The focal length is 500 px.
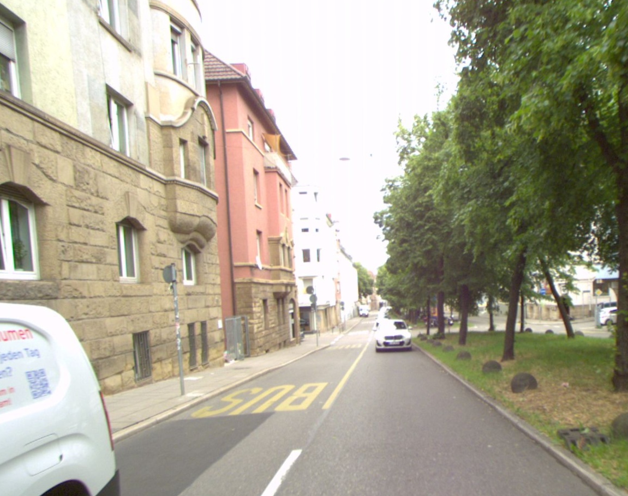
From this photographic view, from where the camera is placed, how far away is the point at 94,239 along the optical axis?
12204mm

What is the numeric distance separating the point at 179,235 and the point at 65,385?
13.9 meters

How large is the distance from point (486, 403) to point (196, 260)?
12817 millimetres

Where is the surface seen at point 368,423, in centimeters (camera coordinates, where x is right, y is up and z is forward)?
(90, -284, 771)

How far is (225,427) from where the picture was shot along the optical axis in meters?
8.42

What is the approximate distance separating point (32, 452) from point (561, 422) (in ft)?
20.6

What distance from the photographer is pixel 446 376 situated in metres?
13.3

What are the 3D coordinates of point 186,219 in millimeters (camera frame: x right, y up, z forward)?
(-3793, 783, 16562)

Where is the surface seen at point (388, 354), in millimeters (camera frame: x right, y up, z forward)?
(3716, -5107, 23337)

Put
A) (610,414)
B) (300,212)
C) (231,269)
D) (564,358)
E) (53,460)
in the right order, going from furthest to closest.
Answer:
(300,212)
(231,269)
(564,358)
(610,414)
(53,460)

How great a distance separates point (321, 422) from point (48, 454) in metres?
5.70

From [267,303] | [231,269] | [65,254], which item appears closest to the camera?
[65,254]

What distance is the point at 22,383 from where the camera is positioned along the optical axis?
2945mm

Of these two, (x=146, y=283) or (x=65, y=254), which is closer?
(x=65, y=254)

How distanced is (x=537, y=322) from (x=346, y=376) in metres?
41.0

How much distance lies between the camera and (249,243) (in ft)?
84.1

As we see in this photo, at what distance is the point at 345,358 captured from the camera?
2231cm

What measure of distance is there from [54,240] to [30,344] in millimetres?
8450

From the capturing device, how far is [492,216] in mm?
13684

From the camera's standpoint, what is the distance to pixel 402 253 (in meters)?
20.0

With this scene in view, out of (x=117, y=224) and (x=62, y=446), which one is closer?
(x=62, y=446)

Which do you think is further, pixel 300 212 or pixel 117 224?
pixel 300 212

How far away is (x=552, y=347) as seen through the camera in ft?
53.6
